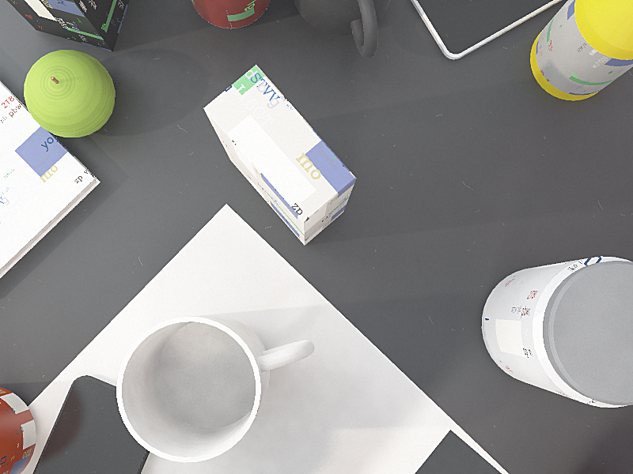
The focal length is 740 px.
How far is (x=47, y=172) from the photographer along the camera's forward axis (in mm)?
556

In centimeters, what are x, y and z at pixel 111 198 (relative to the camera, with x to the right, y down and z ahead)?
(-15.9, -3.0, 57.2)

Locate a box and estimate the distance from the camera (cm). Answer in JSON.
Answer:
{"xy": [281, 154], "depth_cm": 42.0}

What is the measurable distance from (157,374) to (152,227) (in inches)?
4.44

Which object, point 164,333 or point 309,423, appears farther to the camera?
point 309,423

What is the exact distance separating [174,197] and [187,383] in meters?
0.14

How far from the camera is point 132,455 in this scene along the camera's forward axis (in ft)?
1.79

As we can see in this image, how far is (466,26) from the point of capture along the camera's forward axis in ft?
1.90

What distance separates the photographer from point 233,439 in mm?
447

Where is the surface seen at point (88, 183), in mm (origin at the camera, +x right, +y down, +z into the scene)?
(-172, -40, 556)

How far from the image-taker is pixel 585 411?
56.1 centimetres

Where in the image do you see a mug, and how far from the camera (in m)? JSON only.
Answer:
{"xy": [197, 385], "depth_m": 0.555}

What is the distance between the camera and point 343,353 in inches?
22.14

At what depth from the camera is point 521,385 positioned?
0.56m

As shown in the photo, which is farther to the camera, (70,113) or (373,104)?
(373,104)

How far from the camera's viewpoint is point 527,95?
0.58 m

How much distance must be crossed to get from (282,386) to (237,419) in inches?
1.63

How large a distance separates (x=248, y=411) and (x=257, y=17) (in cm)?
30.5
